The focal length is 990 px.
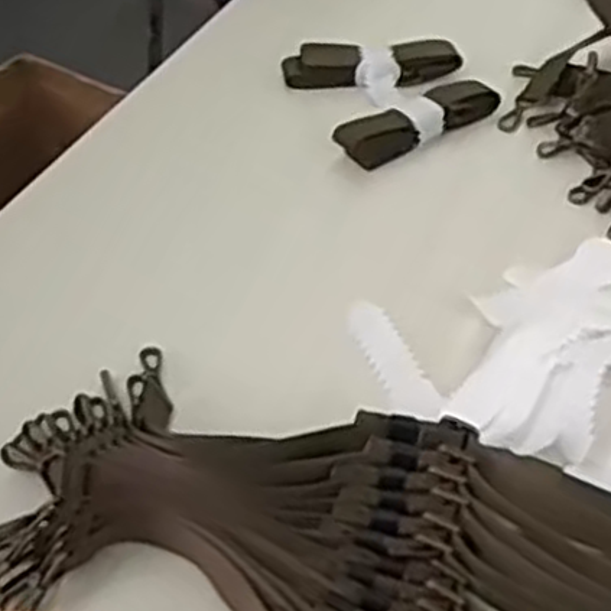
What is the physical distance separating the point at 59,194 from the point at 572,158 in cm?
52.6

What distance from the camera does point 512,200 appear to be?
1.007 m

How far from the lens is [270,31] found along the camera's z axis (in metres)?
1.154

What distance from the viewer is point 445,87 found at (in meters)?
1.087

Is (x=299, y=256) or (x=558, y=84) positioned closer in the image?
(x=299, y=256)

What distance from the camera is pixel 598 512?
30.36 inches

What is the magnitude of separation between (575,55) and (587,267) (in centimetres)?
30.2

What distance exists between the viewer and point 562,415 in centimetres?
80.0

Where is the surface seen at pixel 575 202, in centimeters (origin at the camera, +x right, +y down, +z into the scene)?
(26.6, -10.4, 100.6)

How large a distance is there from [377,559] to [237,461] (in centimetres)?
11.8

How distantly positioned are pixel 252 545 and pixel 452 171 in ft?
1.595

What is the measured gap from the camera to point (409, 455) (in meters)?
0.732

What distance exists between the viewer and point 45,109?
1296mm

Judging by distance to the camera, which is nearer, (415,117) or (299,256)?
(299,256)

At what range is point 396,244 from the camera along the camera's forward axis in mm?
960

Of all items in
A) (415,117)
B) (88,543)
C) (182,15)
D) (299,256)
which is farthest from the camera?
(182,15)

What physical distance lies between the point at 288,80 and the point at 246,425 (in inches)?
17.57

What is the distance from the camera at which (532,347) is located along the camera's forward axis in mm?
862

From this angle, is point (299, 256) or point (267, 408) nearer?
point (267, 408)

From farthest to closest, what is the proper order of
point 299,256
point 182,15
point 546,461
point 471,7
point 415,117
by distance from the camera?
1. point 182,15
2. point 471,7
3. point 415,117
4. point 299,256
5. point 546,461

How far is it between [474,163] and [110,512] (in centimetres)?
53.6

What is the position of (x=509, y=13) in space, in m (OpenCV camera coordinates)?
(0.254, -0.364, 1.228)

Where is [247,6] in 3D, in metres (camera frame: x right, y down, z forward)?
(-0.072, -0.378, 1.221)
